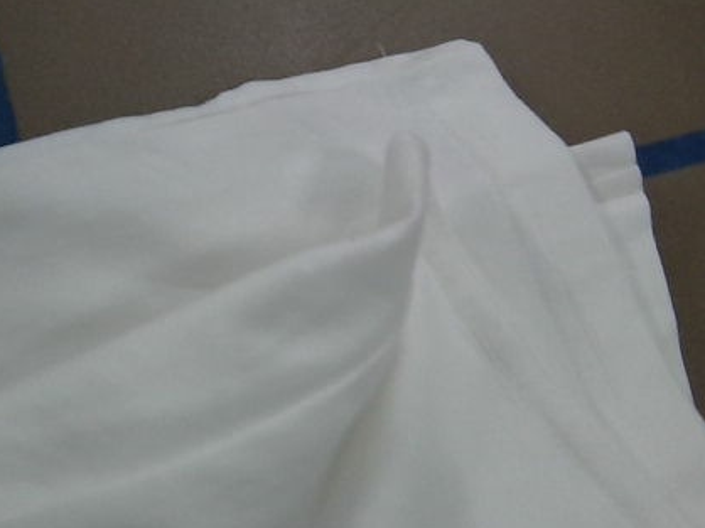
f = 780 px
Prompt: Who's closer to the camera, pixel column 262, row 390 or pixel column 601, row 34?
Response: Pixel column 262, row 390

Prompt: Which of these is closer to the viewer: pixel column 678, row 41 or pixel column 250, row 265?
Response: Pixel column 250, row 265

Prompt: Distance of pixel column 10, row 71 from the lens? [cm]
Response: 20.5 cm

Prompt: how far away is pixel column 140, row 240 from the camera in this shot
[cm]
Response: 18.1 cm

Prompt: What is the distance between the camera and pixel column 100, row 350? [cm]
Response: 17.1 cm

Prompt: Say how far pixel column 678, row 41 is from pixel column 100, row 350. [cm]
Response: 19.6 cm

